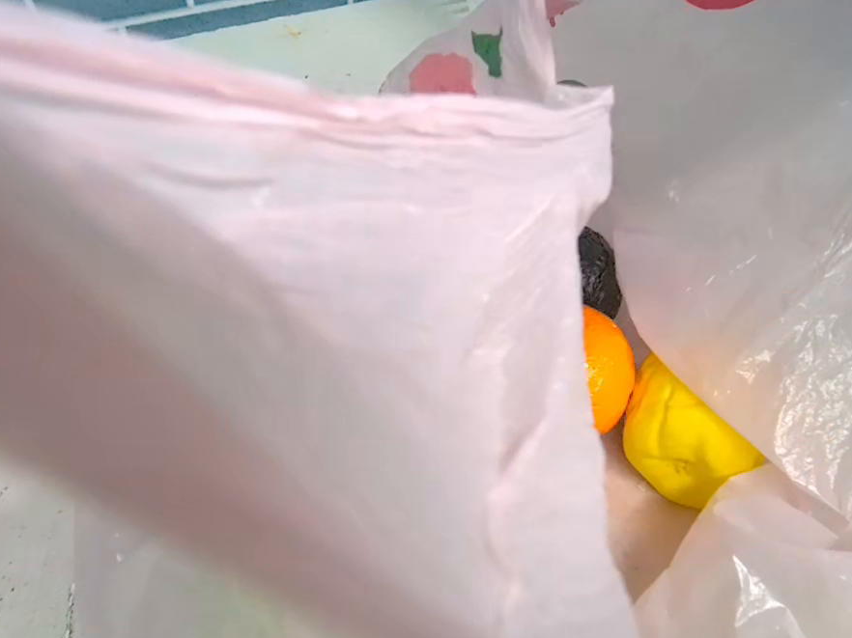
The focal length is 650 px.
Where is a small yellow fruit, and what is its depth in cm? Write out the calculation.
Position in the image: (681, 443)
Edge pixels: (643, 477), (707, 407)
Span in pixels = √((707 - 643)² + (477 - 407)²) = 95 px
True span ≈ 3.9 cm
Depth = focal length · true span / span in pixels = 650 · 3.9 / 95 = 26.7 cm
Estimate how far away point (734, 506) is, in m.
0.25
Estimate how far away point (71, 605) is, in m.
0.27
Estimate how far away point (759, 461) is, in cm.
26.5
